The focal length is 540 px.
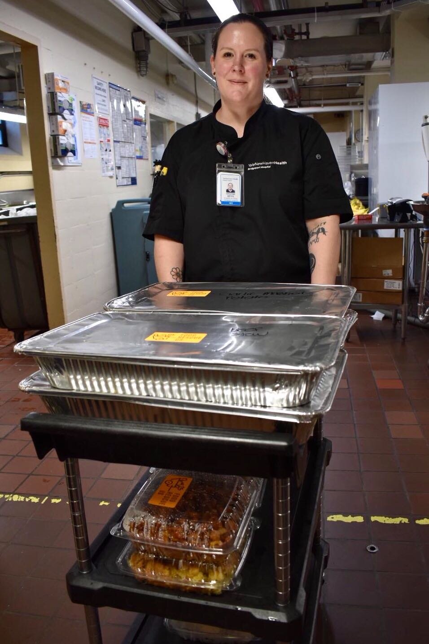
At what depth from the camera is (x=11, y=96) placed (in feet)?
30.1

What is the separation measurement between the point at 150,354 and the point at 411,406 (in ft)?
8.15

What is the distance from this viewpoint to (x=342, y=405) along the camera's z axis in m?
2.99

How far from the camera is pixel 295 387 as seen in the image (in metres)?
0.75

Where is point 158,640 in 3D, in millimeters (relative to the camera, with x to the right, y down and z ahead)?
(-129, 726, 1223)

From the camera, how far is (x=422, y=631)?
1.47 m

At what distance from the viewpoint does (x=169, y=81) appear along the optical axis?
23.1ft

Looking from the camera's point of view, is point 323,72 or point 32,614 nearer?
point 32,614

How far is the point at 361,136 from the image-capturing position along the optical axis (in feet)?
41.3

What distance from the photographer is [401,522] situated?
1.93 metres

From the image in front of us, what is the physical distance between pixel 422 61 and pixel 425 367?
448cm

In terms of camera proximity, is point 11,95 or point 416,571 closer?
point 416,571

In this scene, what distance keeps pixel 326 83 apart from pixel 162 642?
489 inches

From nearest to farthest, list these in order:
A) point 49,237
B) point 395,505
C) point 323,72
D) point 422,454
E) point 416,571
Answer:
1. point 416,571
2. point 395,505
3. point 422,454
4. point 49,237
5. point 323,72

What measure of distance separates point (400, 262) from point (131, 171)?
3.00 meters

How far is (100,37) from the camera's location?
15.9ft

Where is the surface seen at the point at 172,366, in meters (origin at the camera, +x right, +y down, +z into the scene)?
(-0.06, 0.06, 0.76)

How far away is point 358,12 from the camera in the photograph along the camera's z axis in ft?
18.2

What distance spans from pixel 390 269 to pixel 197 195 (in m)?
3.00

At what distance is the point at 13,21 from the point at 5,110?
11.2 ft

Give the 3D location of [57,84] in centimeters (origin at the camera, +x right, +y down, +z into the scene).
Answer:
(-116, -175, 395)

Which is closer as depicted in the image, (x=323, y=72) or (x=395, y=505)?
(x=395, y=505)

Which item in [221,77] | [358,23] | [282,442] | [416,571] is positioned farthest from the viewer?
[358,23]
